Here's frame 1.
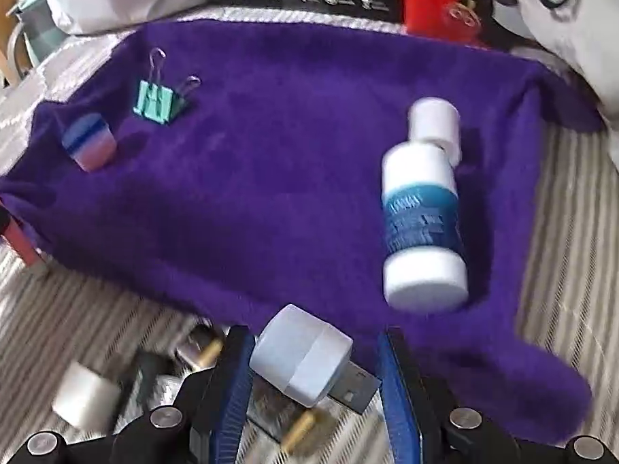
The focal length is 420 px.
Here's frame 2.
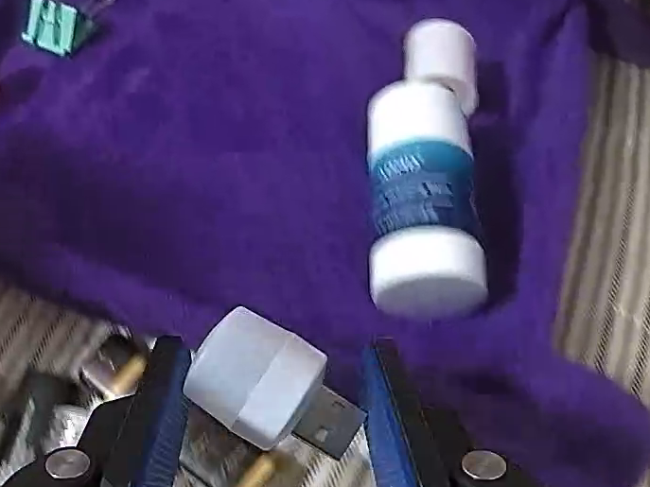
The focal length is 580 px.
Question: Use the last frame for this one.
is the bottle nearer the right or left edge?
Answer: right

